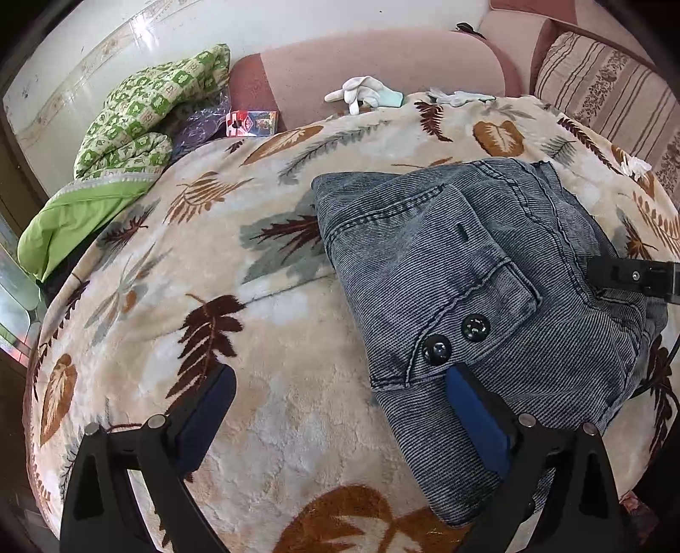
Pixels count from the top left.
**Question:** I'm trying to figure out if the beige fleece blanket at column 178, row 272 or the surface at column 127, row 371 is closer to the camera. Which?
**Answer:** The surface at column 127, row 371

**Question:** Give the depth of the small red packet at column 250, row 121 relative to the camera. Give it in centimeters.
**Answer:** 44.7 centimeters

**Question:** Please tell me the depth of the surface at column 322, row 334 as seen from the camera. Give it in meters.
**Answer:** 0.166 meters

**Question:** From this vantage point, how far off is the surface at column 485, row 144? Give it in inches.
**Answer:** 11.4 inches

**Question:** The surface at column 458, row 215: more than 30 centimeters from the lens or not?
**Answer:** No

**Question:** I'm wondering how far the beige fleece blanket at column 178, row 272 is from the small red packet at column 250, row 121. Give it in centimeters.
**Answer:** 40.5 centimeters

